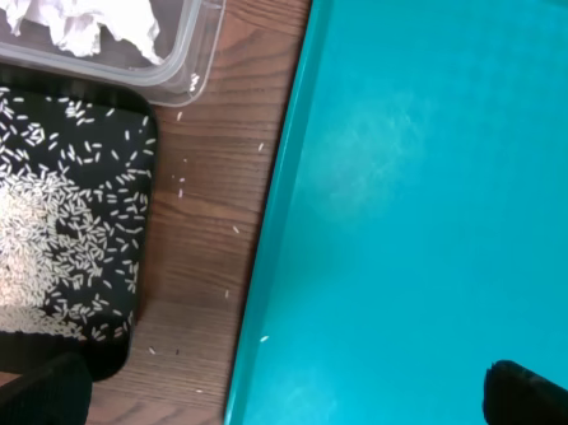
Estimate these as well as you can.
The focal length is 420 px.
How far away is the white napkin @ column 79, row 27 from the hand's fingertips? About 246 millimeters from the white napkin.
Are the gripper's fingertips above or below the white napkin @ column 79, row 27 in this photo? In the photo, the gripper's fingertips are below the white napkin @ column 79, row 27.
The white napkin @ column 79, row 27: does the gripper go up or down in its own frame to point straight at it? Move up.
